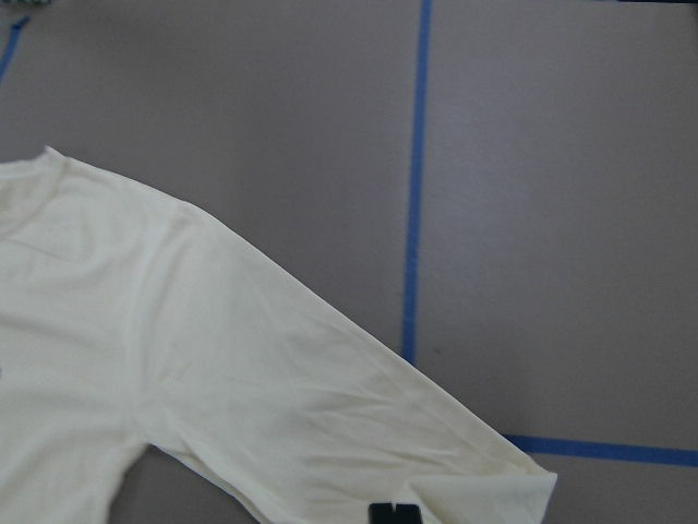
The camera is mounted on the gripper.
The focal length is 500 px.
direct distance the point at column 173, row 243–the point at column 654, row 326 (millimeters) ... 364
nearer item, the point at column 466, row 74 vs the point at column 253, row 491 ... point at column 253, row 491
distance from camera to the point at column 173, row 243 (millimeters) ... 401
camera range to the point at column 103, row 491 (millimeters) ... 334
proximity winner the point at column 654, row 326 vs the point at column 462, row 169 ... point at column 654, row 326
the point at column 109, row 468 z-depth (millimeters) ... 340
